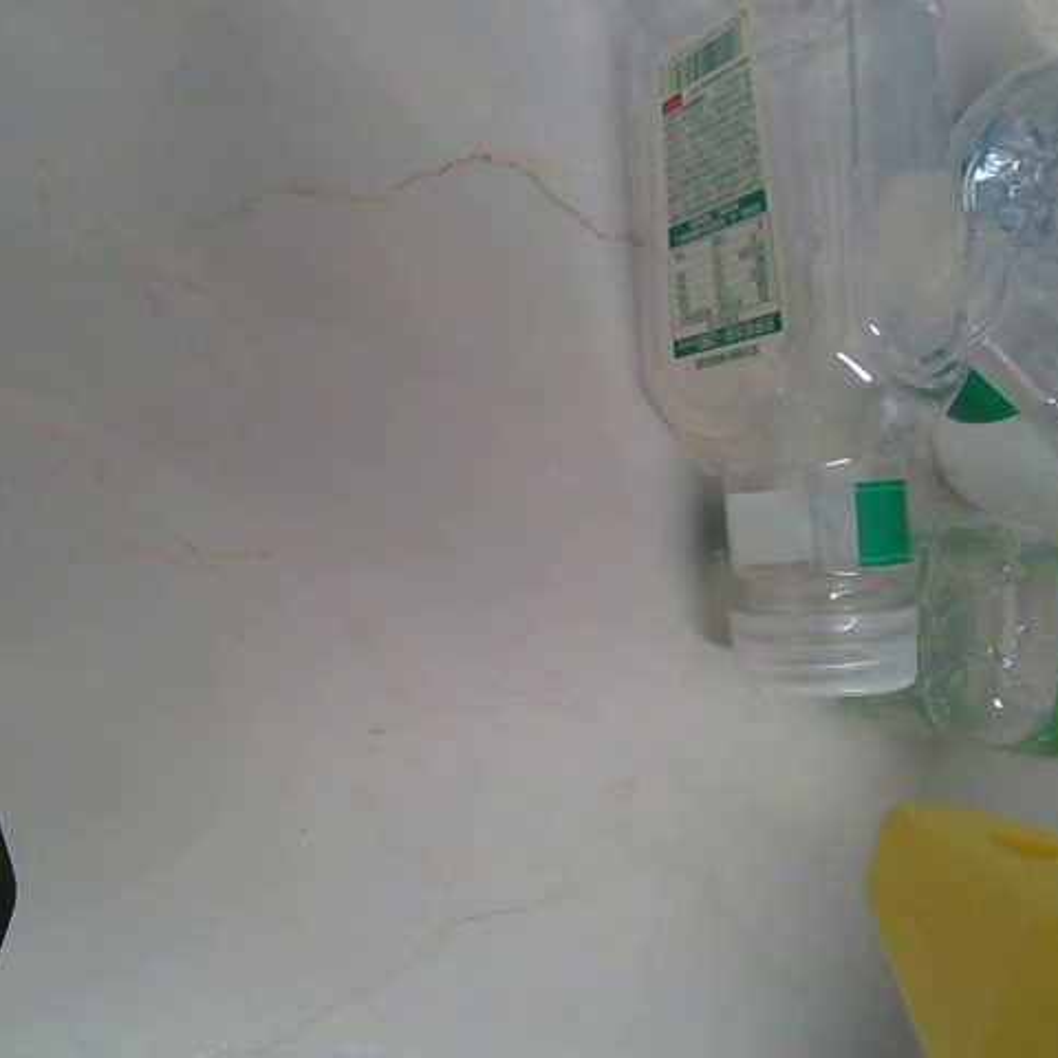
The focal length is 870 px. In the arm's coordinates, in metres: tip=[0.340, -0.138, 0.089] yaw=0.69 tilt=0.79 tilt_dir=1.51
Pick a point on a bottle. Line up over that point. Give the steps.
Bottle: at (796, 208)
Spot straight below the gripper: (209, 764)
Error right in the image ≈ 0.105 m
Error up in the image ≈ 0.107 m
Image right, in the arm's axes = (cos(yaw), sin(yaw)) = (cos(0.69), sin(0.69)) = (0.771, 0.637)
Image up, in the arm's axes = (-sin(yaw), cos(yaw)) = (-0.637, 0.771)
Move = error right × image right + error up × image up = 0.105 × (0.771, 0.637) + 0.107 × (-0.637, 0.771) = (0.013, 0.149) m
Goal = tip + move = (0.340, -0.138) + (0.013, 0.149) = (0.353, 0.011) m
Distance to move = √(0.013² + 0.149²) = 0.150 m
Lined up already (within 0.02 m)? 0.150 ≥ 0.02, so no
